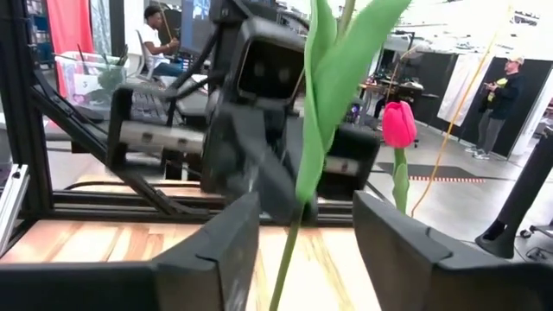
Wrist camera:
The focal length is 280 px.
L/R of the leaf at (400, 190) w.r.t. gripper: right
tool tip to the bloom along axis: 183 millimeters
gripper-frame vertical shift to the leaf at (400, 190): 88 millimeters down
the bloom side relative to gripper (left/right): right
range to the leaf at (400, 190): 309 millimeters
